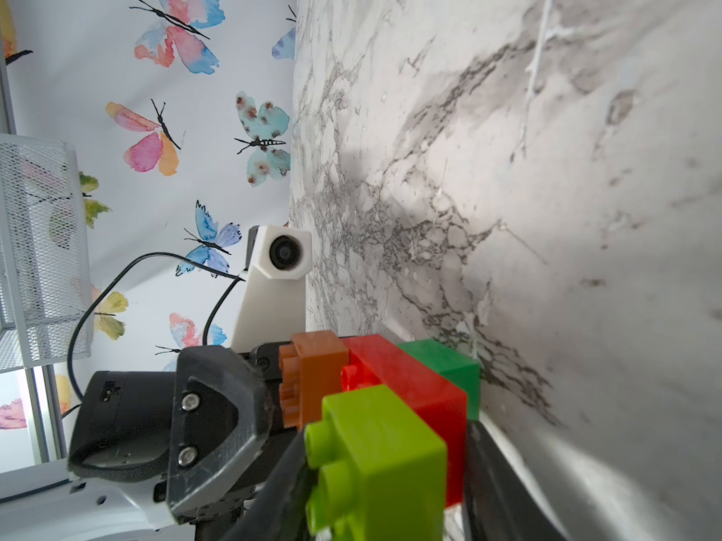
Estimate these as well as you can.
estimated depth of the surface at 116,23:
50 centimetres
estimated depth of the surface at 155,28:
52 centimetres
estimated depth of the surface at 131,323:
66 centimetres
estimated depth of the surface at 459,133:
12 centimetres
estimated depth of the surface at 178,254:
64 centimetres
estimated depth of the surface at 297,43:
48 centimetres
